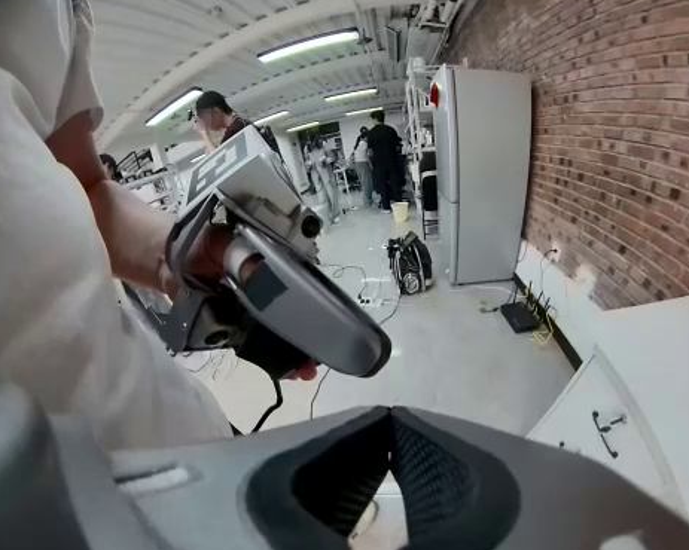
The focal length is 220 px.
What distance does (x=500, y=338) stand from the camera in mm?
1207

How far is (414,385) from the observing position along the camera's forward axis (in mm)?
1126

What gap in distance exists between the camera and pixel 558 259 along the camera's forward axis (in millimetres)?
1046

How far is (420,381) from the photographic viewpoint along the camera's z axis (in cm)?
113.8

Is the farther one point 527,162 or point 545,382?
point 527,162

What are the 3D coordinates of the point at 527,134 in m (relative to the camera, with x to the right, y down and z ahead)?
(1.194, -1.019, 1.108)

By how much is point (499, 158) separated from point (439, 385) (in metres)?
1.551

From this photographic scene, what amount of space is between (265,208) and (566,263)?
162.3 centimetres

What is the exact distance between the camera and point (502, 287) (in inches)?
62.33

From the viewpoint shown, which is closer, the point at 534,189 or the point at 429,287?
the point at 534,189

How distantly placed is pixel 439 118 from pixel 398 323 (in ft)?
5.148

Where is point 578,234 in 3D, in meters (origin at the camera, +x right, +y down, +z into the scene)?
(1.294, -0.272, 0.855)

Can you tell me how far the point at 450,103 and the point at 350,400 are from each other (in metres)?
1.930

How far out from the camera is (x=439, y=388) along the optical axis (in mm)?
1062

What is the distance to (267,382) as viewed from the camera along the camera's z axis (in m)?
1.369

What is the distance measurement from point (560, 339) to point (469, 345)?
0.629 m

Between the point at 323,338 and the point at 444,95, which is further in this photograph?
the point at 444,95

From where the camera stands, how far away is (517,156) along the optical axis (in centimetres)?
119.8

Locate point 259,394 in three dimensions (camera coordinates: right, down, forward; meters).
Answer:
(-0.557, 0.734, 1.301)

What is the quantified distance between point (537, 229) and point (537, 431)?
1377mm

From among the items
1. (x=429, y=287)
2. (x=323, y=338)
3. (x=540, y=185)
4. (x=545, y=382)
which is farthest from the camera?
(x=429, y=287)

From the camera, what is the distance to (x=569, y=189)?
2.897 ft

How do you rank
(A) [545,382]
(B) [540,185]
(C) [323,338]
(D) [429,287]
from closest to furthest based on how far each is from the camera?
1. (C) [323,338]
2. (A) [545,382]
3. (B) [540,185]
4. (D) [429,287]
